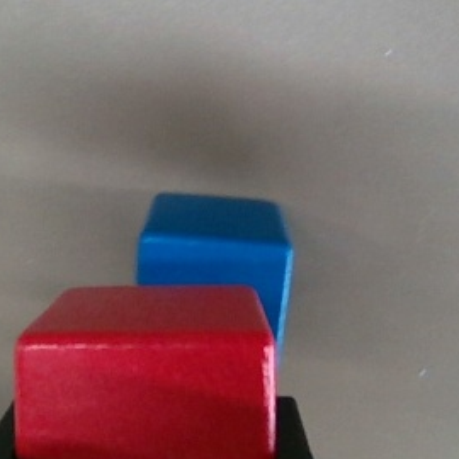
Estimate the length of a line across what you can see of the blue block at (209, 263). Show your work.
Real size ≈ 4.9 cm
Edges: (139, 253), (290, 276)
Size in the image = √((290 - 139)² + (276 - 253)²) = 153 px
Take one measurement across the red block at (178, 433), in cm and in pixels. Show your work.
Real size ≈ 4.9 cm
Edges: (17, 433), (272, 433)
Size in the image = 272 - 17 = 255 px
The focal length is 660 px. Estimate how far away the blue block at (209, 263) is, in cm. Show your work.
Depth = focal length · real size / size in the image = 660 · 4.9 / 153 = 21.1 cm
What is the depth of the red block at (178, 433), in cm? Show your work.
Depth = focal length · real size / size in the image = 660 · 4.9 / 255 = 12.7 cm
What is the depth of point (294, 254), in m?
0.26
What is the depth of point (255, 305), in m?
0.15
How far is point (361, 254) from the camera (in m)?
0.26
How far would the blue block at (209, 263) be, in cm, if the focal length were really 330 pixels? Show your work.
Depth = focal length · real size / size in the image = 330 · 4.9 / 153 = 10.6 cm
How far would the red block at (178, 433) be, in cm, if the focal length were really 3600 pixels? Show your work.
Depth = focal length · real size / size in the image = 3600 · 4.9 / 255 = 69.2 cm
